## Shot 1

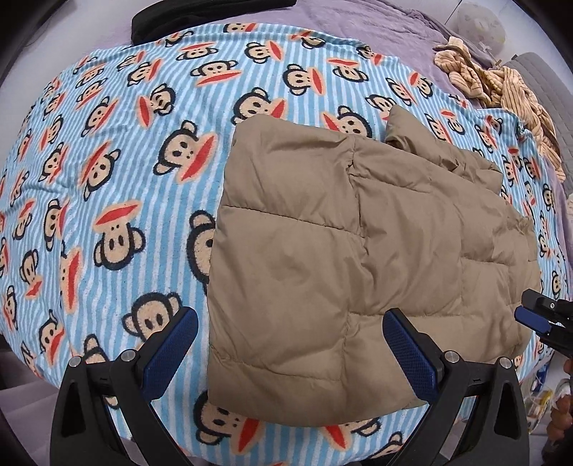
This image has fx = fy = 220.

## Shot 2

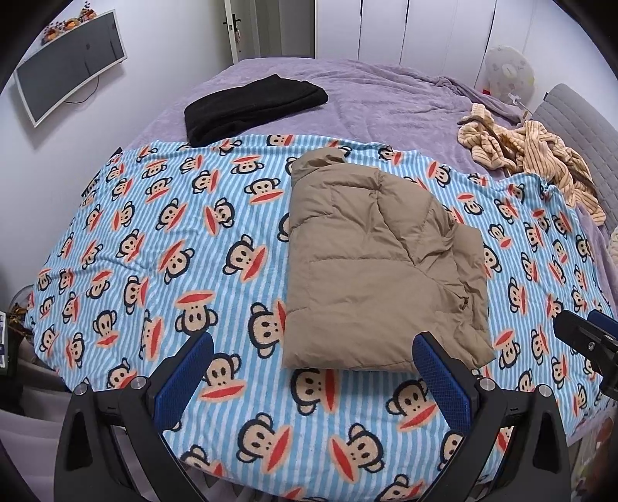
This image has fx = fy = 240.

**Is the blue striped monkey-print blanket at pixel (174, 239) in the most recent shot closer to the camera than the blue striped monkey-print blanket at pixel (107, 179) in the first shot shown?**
no

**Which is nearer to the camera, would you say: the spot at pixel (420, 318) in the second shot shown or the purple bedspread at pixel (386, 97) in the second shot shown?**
the spot at pixel (420, 318) in the second shot shown

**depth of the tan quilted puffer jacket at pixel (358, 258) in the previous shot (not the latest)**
6.2 in

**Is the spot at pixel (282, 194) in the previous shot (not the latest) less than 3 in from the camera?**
no

